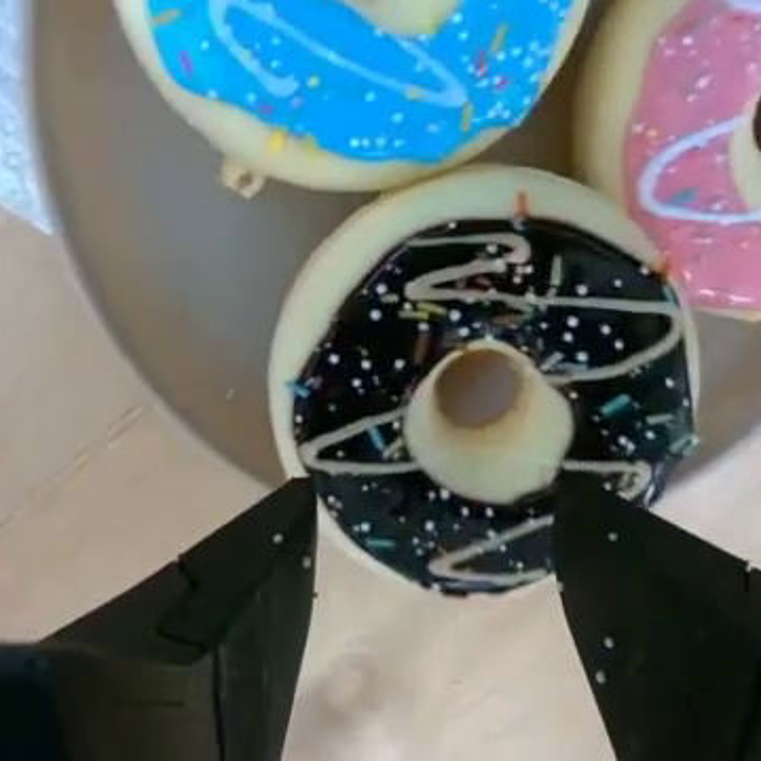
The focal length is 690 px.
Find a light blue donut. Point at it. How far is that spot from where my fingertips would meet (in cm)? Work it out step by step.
Where the fingertips would meet: at (414, 507), depth ~ 11.0 cm
Light blue donut: at (390, 96), depth ~ 11.1 cm
Ahead = object depth - fingertip depth = 11.1 - 11.0 = 0.1 cm
Right of the fingertips ~ -0.4 cm
Down from the fingertips ~ -6.6 cm
Total distance = sqrt(ahead**2 + right**2 + down**2) = sqrt(0.1**2 + (-0.4)**2 + (-6.6)**2) = 6.6 cm
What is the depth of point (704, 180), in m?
0.128
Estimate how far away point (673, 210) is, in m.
0.129
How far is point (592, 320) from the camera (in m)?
0.119
